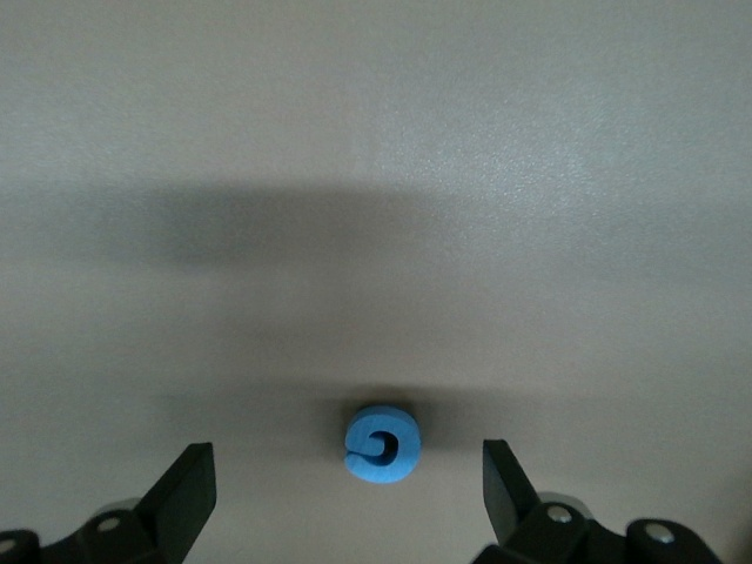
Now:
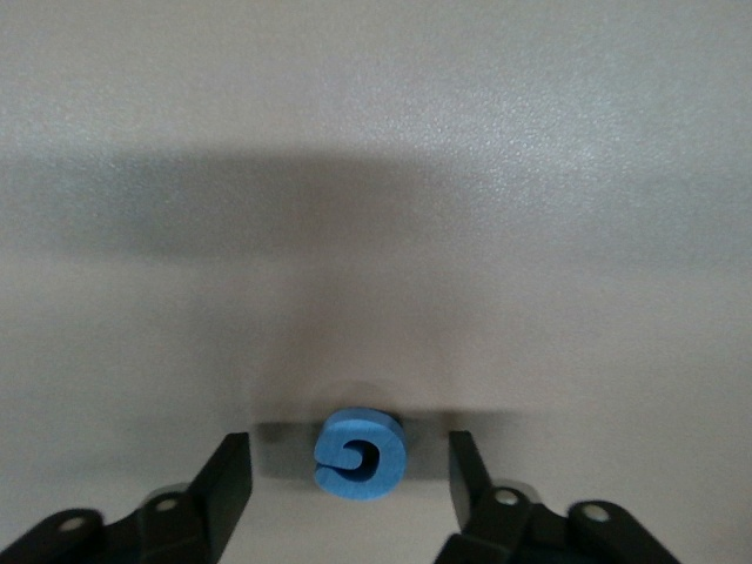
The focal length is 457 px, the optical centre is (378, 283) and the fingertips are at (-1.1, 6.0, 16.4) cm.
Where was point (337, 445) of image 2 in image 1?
[364, 435]
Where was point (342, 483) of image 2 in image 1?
[367, 467]
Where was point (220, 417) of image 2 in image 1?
[243, 400]
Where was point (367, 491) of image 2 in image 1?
[387, 475]
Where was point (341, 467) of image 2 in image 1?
[367, 453]
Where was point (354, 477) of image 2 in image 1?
[377, 462]
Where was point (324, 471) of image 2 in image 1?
[353, 457]
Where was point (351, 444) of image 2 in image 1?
[375, 435]
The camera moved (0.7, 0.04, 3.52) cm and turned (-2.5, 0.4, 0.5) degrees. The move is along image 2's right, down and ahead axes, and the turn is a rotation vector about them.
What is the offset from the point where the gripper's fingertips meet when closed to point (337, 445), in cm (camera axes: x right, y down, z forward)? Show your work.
Match in image 1: (364, 435)
Lens distortion: small
With the camera's turn undone = (364, 435) rotated by (2.5, -0.4, -0.5) degrees = (362, 413)
Parallax in y = 413 - 445 = -32 px
Pixels from centre = 413 - 283 = 130 px
Depth = (focal length * move down - pixels from centre * move ahead) / parallax = (457 * 0.04 - 130 * 3.52) / (-32) = (18.28 - 457.6) / (-32) = -439.32 / (-32) = 13.7 cm
Right of the camera = (x - centre x) * depth / focal length = (337 - 378) * 13.7 / 457 = -1.2 cm
Down from the camera = (y - centre y) * depth / focal length = (445 - 283) * 13.7 / 457 = 4.9 cm
Offset = (right, down, depth) - fingertips = (-1.2, 4.9, 13.7) - (-1.1, 6.0, 16.4) = (-0.1, -1.1, -2.7) cm
Between the fingers? maybe
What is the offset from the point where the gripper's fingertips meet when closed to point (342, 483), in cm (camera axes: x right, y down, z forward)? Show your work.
Match in image 1: (367, 467)
Lens distortion: small
With the camera's turn undone = (367, 467) rotated by (2.5, -0.4, -0.5) degrees = (366, 444)
Parallax in y = 444 - 483 = -39 px
Pixels from centre = 444 - 283 = 161 px
Depth = (focal length * move down - pixels from centre * move ahead) / parallax = (457 * 0.04 - 161 * 3.52) / (-39) = (18.28 - 566.72) / (-39) = -548.44 / (-39) = 14.1 cm
Right of the camera = (x - centre x) * depth / focal length = (342 - 378) * 14.1 / 457 = -1.1 cm
Down from the camera = (y - centre y) * depth / focal length = (483 - 283) * 14.1 / 457 = 6.2 cm
Offset = (right, down, depth) - fingertips = (-1.1, 6.2, 14.1) - (-1.1, 6.0, 16.4) = (0.0, 0.2, -2.3) cm
Between the fingers? yes
